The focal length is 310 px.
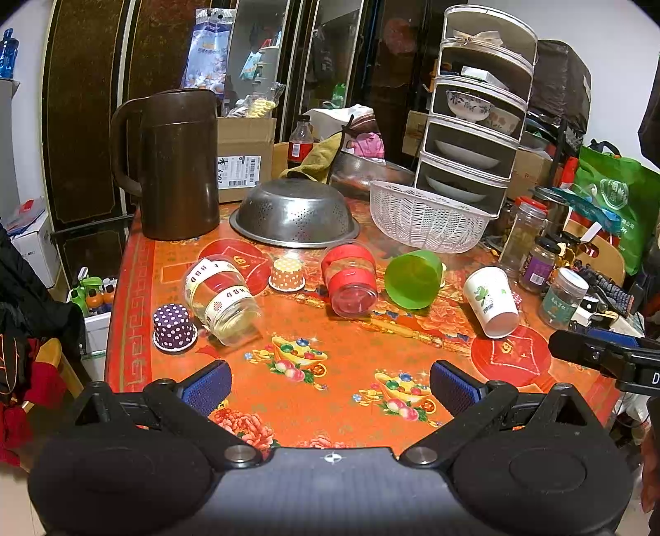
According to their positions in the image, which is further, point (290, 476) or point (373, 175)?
point (373, 175)

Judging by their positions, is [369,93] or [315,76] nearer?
[315,76]

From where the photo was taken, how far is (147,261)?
0.412 metres

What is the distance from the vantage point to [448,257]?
1.839 ft

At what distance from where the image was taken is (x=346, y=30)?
908 mm

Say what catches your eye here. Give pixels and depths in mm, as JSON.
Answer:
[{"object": "steel colander", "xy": [295, 212], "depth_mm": 500}, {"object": "tiered dish rack", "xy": [474, 107], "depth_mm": 496}, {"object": "green cup", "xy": [413, 278], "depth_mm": 377}, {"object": "brown jug", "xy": [177, 165], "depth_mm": 421}, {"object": "cups", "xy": [174, 328], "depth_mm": 270}, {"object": "white basket", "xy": [427, 217], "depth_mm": 463}]

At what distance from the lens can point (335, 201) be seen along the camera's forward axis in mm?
541

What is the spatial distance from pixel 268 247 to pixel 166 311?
0.241 m

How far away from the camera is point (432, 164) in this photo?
0.626 meters

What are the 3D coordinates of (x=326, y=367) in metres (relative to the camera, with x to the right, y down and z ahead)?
(-0.003, 0.076, 0.300)

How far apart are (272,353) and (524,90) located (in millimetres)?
751

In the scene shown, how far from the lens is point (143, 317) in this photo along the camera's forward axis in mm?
313

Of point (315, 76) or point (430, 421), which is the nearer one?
point (430, 421)

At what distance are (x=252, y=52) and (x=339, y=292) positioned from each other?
1014mm

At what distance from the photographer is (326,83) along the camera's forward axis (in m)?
1.036

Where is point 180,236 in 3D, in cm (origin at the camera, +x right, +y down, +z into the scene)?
(-25.3, -9.3, 47.3)

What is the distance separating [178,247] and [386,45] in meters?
1.248

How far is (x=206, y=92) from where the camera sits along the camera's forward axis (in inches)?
15.63
